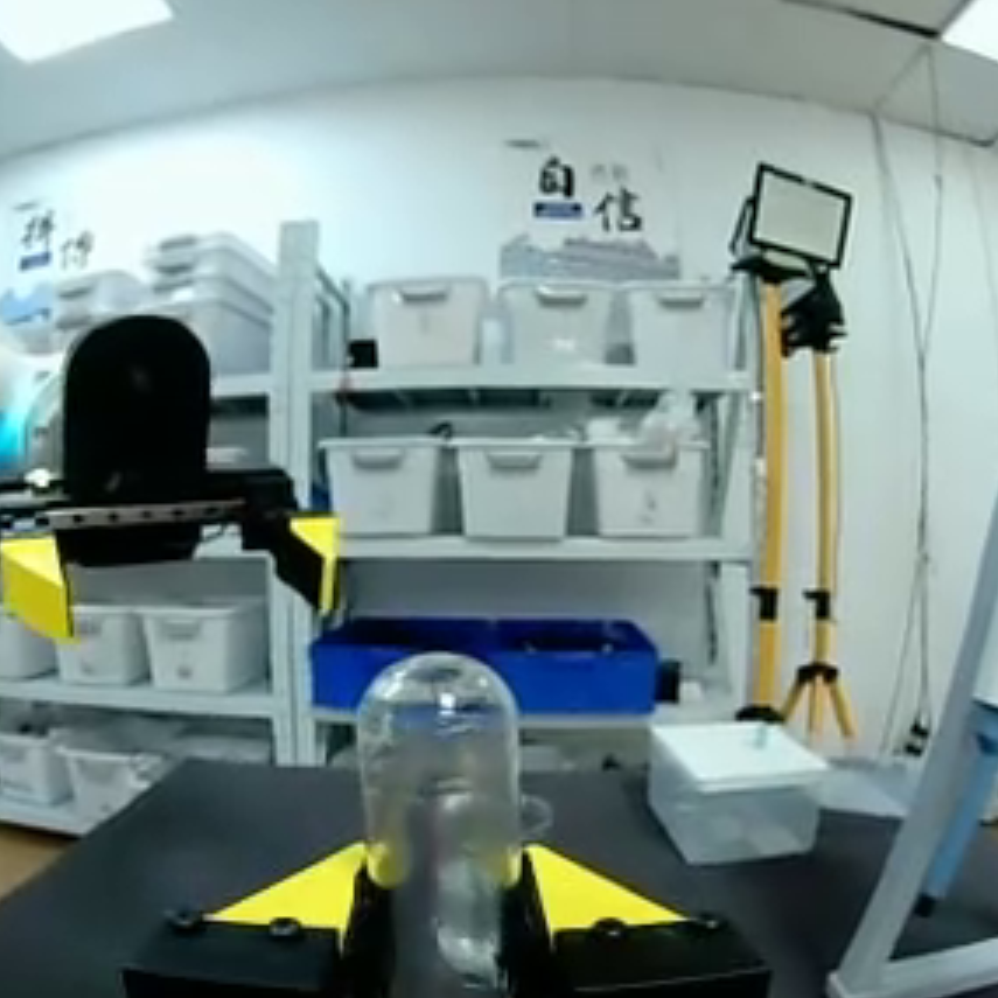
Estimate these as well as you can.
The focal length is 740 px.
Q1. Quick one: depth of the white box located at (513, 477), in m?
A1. 1.695 meters

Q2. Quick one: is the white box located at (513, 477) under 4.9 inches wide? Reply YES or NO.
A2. NO

